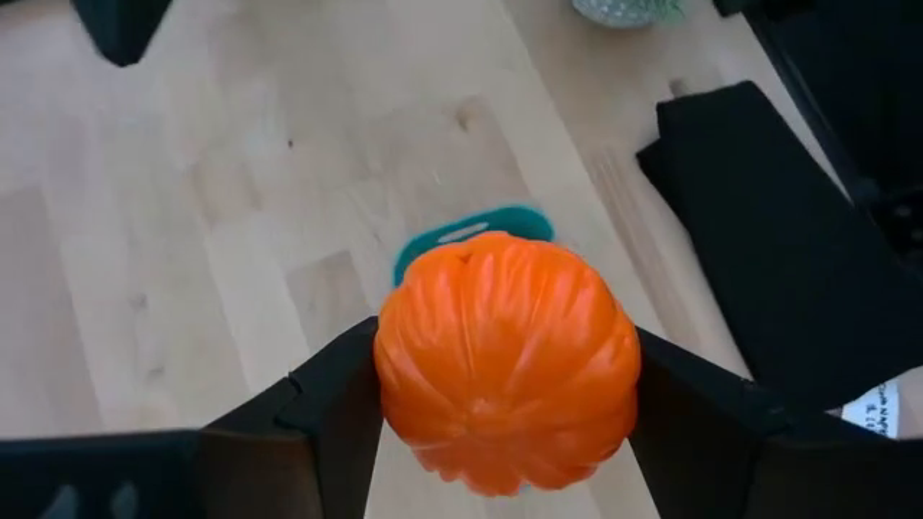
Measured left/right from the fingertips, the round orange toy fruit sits 3 mm left.
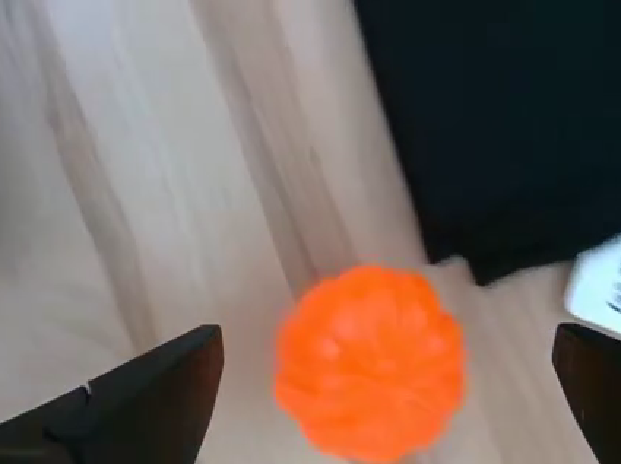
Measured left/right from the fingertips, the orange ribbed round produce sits 5 mm left.
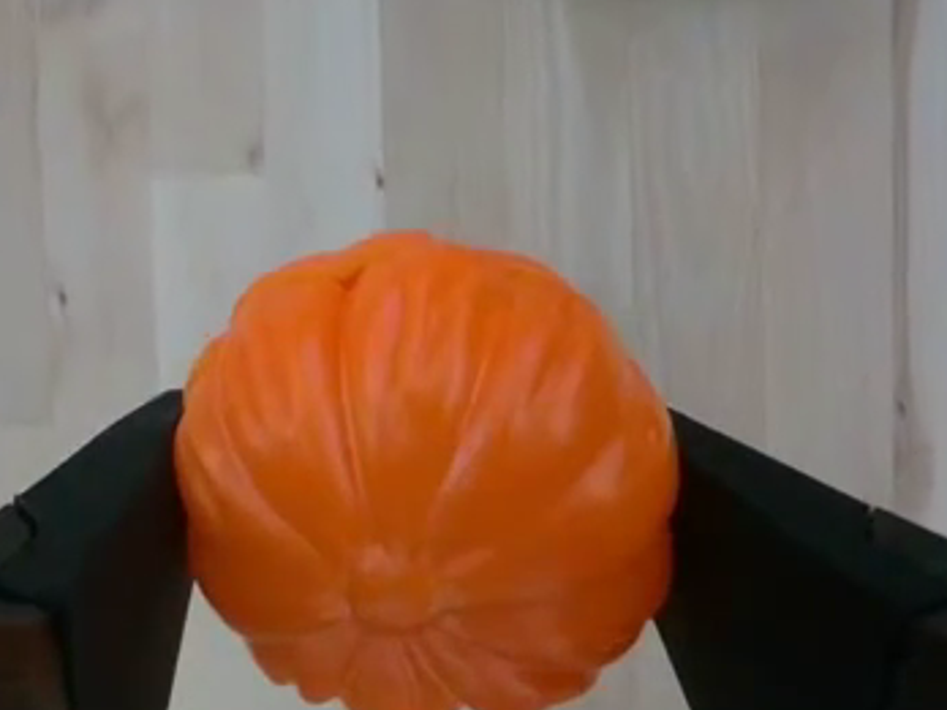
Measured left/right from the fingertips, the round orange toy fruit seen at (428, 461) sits 3 mm left.
